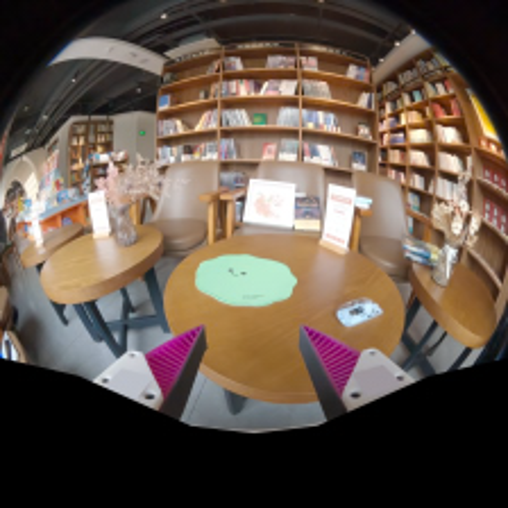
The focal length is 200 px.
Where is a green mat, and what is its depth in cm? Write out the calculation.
Location: (246, 280)
Endpoints: (196, 280), (295, 280)
Size in the image = 295 - 196 = 99 px
Physical size ~ 24.6 cm
Distance = focal length * physical size / size in the image = 200 * 24.6 / 99 = 49.7 cm
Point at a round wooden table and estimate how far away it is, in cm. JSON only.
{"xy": [273, 341], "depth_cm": 31.5}
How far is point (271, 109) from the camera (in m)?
1.89
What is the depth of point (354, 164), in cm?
187.1
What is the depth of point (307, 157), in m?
1.87
